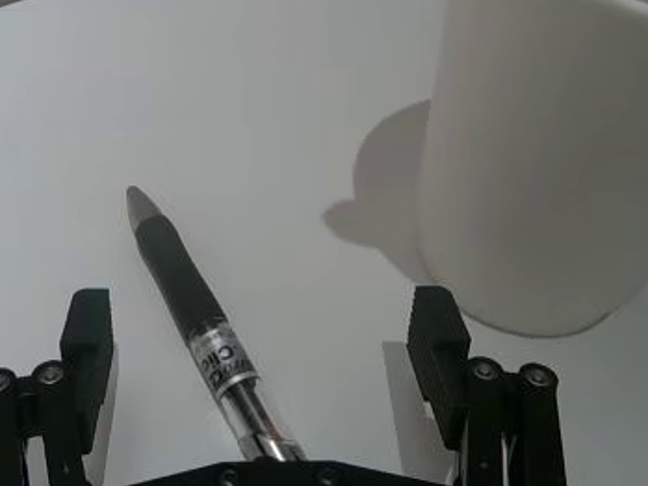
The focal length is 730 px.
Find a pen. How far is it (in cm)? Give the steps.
Location: (197, 314)
Opposite edges: (185, 341), (227, 317)
Span in pixels = sqrt((227 - 185)^2 + (341 - 317)^2) = 48 px
True span ≈ 1.2 cm
Distance from the camera = focal length * true span / span in pixels = 730 * 1.2 / 48 = 18.2 cm
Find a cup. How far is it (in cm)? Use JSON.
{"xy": [611, 160], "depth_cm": 13.9}
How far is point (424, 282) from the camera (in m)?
0.211
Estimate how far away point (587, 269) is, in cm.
17.0
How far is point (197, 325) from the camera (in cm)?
18.8
